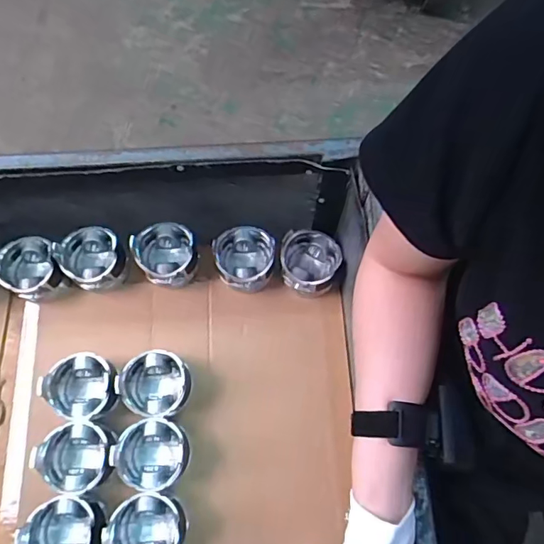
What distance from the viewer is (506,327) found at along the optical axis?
0.25 metres

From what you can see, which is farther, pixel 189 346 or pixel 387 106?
pixel 387 106

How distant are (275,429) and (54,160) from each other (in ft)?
1.46

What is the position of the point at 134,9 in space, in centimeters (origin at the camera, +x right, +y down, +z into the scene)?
(-42.9, -81.9, 149.8)

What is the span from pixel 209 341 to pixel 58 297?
239 millimetres

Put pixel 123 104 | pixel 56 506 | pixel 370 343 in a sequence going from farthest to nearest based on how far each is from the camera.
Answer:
pixel 123 104, pixel 56 506, pixel 370 343

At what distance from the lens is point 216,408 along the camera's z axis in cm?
67.2

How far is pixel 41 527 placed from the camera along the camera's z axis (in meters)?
0.60

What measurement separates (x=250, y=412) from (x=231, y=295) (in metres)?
0.17

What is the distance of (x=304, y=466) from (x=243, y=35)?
1269 millimetres

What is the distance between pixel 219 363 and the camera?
2.270 feet

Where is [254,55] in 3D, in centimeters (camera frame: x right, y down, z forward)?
(-5.3, -65.3, 144.9)

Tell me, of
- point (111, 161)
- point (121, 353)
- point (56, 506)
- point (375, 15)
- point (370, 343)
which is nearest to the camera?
point (370, 343)

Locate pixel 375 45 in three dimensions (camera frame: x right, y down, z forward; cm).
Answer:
(31.5, -69.1, 146.1)

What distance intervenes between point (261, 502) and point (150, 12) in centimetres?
147.8

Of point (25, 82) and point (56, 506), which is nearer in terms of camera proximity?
point (56, 506)

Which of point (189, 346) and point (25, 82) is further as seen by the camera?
point (25, 82)

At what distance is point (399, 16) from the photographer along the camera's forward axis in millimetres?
1498

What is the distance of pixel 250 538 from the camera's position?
616 mm

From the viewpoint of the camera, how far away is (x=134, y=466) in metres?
0.62

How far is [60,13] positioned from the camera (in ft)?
4.84

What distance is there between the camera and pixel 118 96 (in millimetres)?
1356

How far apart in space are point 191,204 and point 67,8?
1.21m
